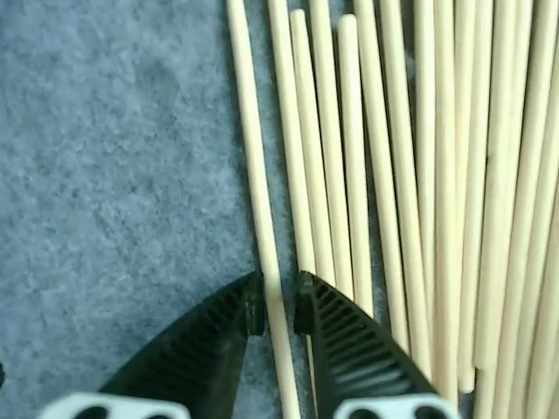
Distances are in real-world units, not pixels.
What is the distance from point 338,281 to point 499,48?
87 millimetres

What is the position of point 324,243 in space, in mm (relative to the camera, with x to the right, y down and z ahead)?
(11, 11, 124)

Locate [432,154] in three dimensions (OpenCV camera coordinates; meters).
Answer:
(0.043, -0.017, 0.120)

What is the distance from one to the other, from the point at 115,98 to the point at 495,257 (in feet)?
0.420

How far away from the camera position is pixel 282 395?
0.424 feet

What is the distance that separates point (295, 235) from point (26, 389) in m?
0.101

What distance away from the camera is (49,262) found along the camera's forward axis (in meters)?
0.125

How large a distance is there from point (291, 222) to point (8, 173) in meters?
0.090

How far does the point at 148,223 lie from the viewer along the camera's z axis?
12.6 centimetres

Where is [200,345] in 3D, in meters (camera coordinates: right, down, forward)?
(-0.021, 0.032, 0.093)

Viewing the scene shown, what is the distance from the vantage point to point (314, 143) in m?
0.123

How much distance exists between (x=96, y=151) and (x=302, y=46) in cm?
7.2

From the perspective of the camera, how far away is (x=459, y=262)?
0.402ft

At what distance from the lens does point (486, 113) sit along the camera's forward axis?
0.122m

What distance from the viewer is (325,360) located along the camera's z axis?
0.088 meters

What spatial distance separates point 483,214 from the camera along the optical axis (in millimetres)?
124

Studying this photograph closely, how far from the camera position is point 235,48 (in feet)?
0.393

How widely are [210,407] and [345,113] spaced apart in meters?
0.087
